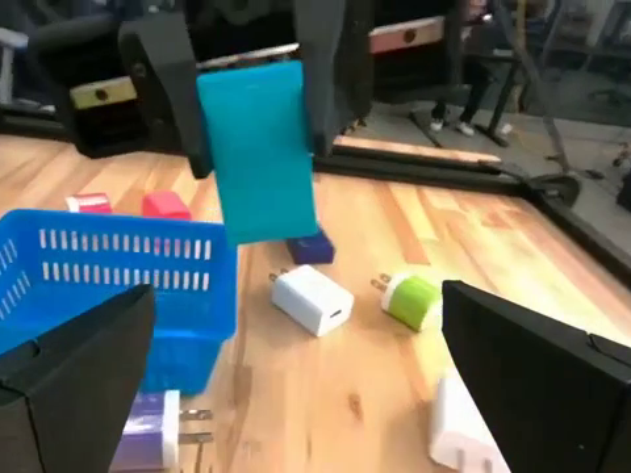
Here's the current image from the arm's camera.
> From the tips of the fingers, how far forward along the approach axis is the light blue block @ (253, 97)? Tell me briefly.
Roughly 4.9 cm.
> does the white plug @ (309, 296) fall within 10 cm of gripper tips
no
> Please say if the light blue block is on the left or right of the tool. Tell me briefly.
Going by the photo, left.
